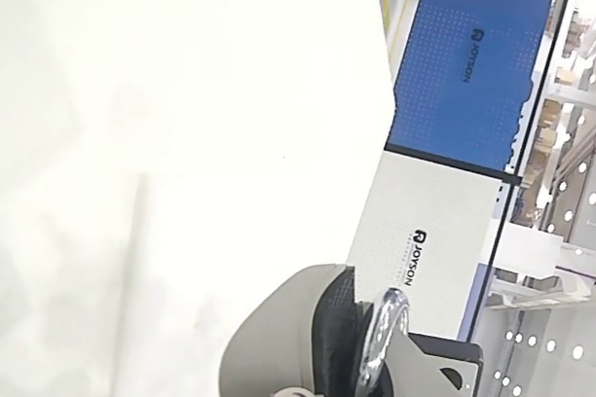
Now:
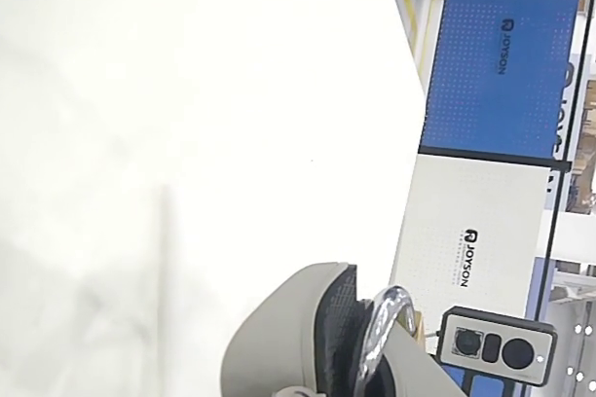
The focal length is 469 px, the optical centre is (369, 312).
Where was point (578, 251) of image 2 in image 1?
[518, 262]
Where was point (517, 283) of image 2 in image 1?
[458, 287]
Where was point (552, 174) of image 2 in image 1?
[502, 186]
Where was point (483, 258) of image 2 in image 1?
[429, 259]
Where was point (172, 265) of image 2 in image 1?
[139, 254]
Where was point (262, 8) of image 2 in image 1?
[256, 4]
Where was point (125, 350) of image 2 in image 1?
[82, 338]
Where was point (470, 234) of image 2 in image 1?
[419, 235]
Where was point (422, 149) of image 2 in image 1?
[387, 146]
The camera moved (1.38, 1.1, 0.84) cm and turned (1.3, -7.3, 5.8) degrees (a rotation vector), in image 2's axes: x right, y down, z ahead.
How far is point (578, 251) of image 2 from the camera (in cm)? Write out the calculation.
In image 1: (518, 262)
Lens distortion: small
With the camera's turn undone = (518, 262) rotated by (-1.3, 7.3, -5.8) degrees = (581, 252)
Disparity in x = 581 - 578 = 3 px, too small to triangulate
Depth by eye ≈ 533.5 cm
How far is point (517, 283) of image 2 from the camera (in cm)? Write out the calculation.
In image 1: (458, 287)
Lens distortion: small
With the camera's turn undone = (458, 287) rotated by (-1.3, 7.3, -5.8) degrees = (519, 285)
Disparity in x = 519 - 517 = 2 px, too small to triangulate
Depth by eye ≈ 307.5 cm
